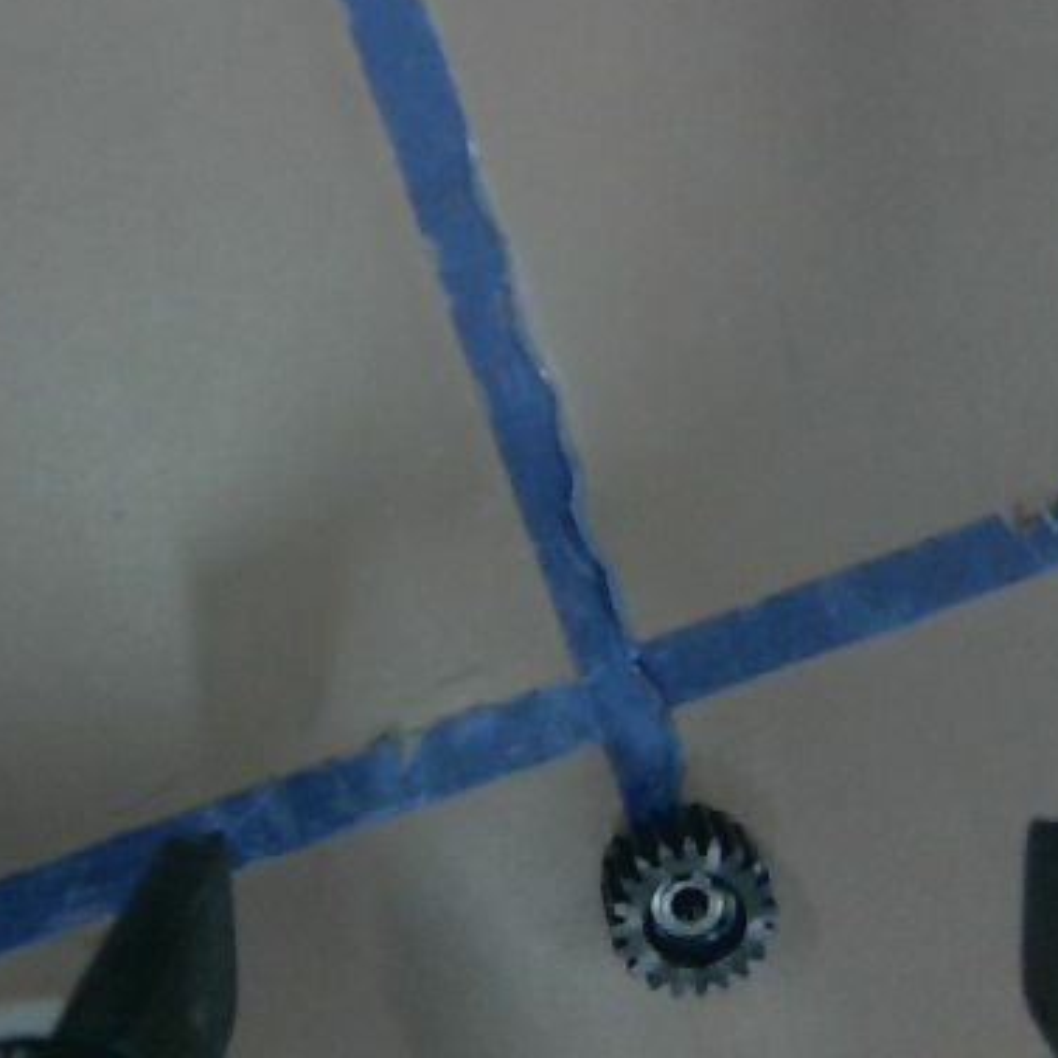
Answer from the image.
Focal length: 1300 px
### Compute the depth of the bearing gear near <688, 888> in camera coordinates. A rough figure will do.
I'd say 0.17 meters.

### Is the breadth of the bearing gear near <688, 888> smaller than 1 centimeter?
no

